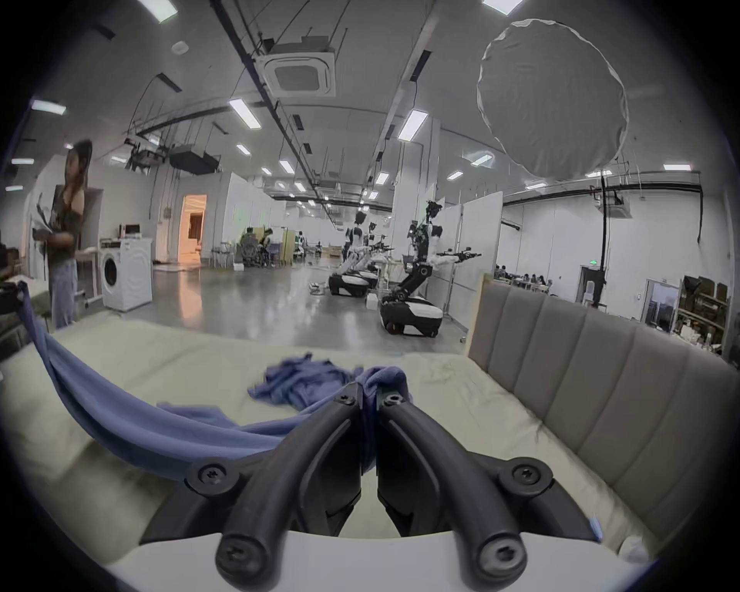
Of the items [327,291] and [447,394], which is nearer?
[447,394]

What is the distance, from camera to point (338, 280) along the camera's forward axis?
3916 mm

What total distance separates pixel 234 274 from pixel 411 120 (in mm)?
5264

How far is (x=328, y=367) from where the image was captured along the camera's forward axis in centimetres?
61.3

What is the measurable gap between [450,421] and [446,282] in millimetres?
3187

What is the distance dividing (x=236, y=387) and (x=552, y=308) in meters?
0.91

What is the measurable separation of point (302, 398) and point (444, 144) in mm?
8229

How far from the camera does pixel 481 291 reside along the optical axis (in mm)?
857

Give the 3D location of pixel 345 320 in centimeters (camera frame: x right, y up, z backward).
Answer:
(-31.4, -30.3, -275.4)

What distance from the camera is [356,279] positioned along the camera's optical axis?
158.17 inches

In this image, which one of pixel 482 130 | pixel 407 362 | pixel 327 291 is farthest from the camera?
pixel 482 130

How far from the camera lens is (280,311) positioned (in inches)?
107.33

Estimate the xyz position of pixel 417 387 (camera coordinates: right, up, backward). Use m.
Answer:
(0.146, -0.283, -0.638)

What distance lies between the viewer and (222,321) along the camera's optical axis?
6.780 ft

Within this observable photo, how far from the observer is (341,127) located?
5.99m

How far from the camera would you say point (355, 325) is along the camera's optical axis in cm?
259.4

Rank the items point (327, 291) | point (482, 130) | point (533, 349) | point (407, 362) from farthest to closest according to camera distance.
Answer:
point (482, 130)
point (327, 291)
point (407, 362)
point (533, 349)

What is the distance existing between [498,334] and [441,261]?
1.62m

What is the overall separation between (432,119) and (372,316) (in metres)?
6.27

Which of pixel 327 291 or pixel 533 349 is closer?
pixel 533 349

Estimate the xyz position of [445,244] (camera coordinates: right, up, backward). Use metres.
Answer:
(1.277, 0.892, -3.529)

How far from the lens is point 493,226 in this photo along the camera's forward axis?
218.9cm

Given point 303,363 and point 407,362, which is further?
point 407,362
